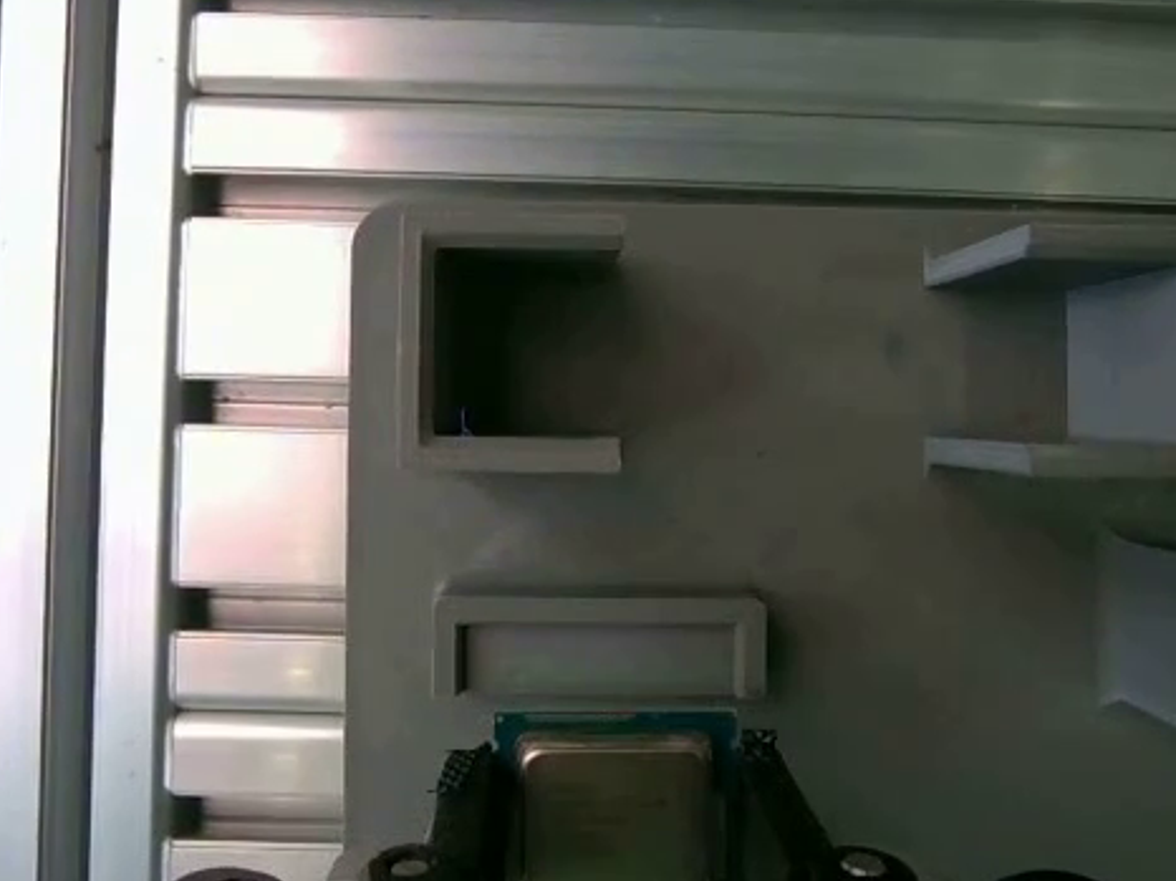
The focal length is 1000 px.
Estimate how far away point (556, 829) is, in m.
0.145
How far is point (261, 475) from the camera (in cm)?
19.2
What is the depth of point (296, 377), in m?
0.193
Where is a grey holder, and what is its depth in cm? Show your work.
Position in the image: (1146, 339)
Edges: (1081, 225), (1081, 475)
Size in the image = 475 - 225 = 250 px
Actual size ~ 3.8 cm
Distance = focal length * actual size / size in the image = 1000 * 3.8 / 250 = 15.2 cm
